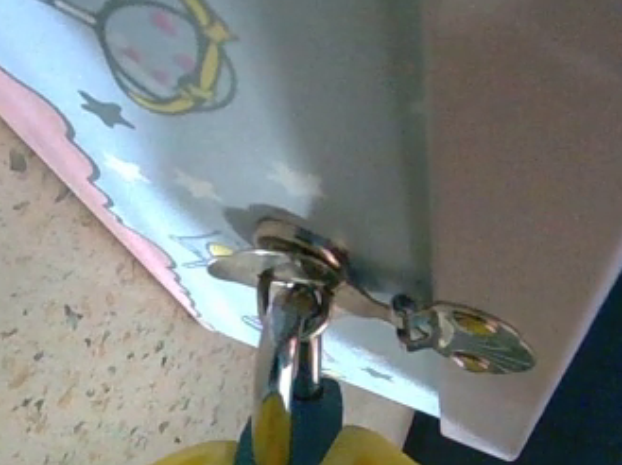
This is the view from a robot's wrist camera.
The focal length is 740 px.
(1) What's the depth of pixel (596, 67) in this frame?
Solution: 4.8 cm
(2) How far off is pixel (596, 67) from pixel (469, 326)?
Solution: 4.8 cm
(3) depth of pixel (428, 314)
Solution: 9.3 cm
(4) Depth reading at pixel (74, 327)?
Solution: 12.9 cm
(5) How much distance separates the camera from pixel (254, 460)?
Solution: 8.3 cm
